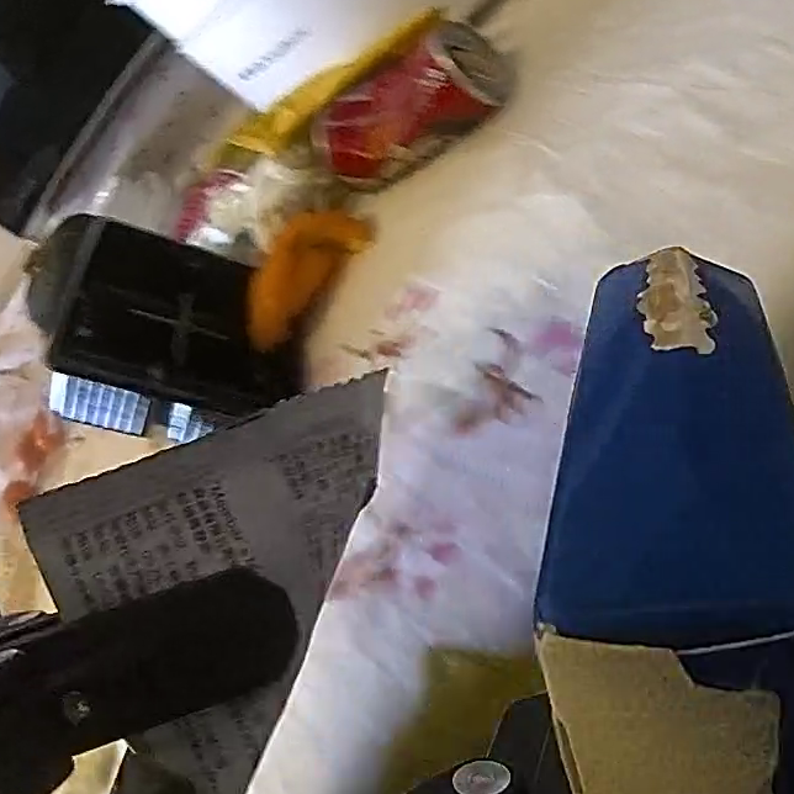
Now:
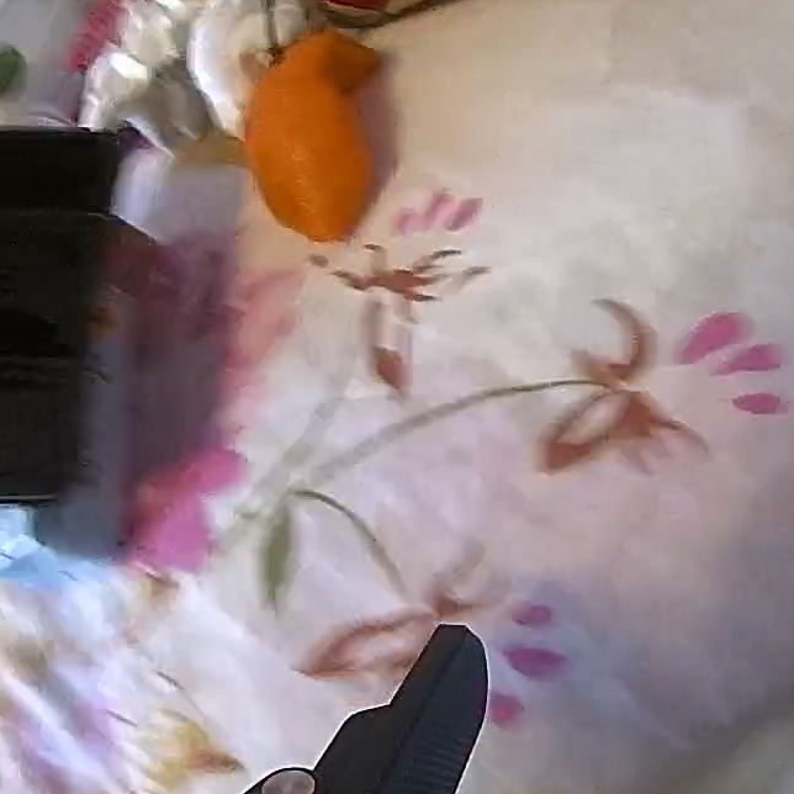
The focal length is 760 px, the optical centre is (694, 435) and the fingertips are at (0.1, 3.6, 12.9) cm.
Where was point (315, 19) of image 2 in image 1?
[336, 191]
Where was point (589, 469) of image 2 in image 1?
[480, 430]
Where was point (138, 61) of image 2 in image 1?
[222, 230]
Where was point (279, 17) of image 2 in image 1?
[311, 192]
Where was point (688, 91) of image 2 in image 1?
[551, 192]
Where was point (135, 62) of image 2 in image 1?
[220, 231]
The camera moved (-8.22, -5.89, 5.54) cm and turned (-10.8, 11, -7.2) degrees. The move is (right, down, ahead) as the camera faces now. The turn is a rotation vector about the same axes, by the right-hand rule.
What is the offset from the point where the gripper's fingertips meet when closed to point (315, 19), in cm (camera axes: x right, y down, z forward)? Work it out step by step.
Match in image 1: (336, 191)
Lens distortion: noticeable, but triangulation still works here
With the camera's turn undone = (336, 191) rotated by (10.8, -11, 7.2) degrees = (142, -89)
Shift in x = 142 − 315 = -173 px
Pixels from centre = 142 − 694 = -552 px
Depth = (focal length × move right − pixels from centre × move ahead) ÷ shift = (760 × (-8.22) − (-552) × 5.54) ÷ (-173) = (-6247.2 − (-3058.08)) ÷ (-173) = -3189.12 ÷ (-173) = 18.4 cm
Right of the camera ≈ -11.5 cm
Down from the camera ≈ -12.6 cm
From the fingertips = (right, down, depth) − fingertips = (-11.5, -12.6, 18.4) − (0.1, 3.6, 12.9) = (-11.6, -16.2, 5.5) cm
Is that point where the fingertips would close? no
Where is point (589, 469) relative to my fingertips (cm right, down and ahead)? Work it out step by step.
Match in image 1: (480, 430)
Lens distortion: small
With the camera's turn undone = (480, 430) rotated by (10.8, -11, 7.2) degrees = (316, 239)
Shift in x = 316 − 589 = -273 px
Pixels from centre = 316 − 694 = -378 px
Depth = (focal length × move right − pixels from centre × move ahead) ÷ shift = (760 × (-8.22) − (-378) × 5.54) ÷ (-273) = (-6247.2 − (-2094.12)) ÷ (-273) = -4153.08 ÷ (-273) = 15.2 cm
Right of the camera = (x − centre x) × depth ÷ focal length = (589 − 694) × 15.2 ÷ 760 = -2.1 cm
Down from the camera = (y − centre y) × depth ÷ focal length = (469 − 435) × 15.2 ÷ 760 = 0.7 cm
From the fingertips = (right, down, depth) − fingertips = (-2.1, 0.7, 15.2) − (0.1, 3.6, 12.9) = (-2.2, -2.9, 2.3) cm
Is that point where the fingertips would close? no
